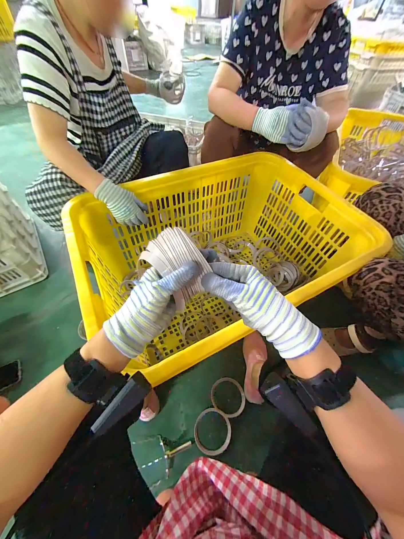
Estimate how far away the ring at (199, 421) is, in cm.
62.3
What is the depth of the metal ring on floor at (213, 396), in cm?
66.6
